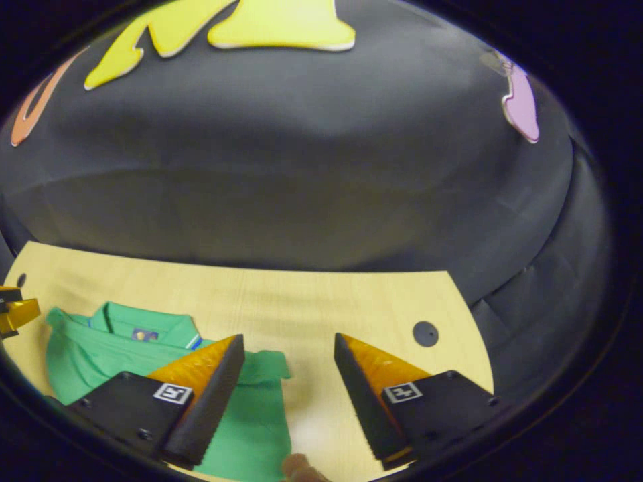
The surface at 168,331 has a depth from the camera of 206 mm.
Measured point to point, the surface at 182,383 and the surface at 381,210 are 297 mm apart.
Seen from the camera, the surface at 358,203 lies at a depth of 277 mm.
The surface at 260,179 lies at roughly 234 mm from the camera.
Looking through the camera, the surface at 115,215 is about 219 mm away.
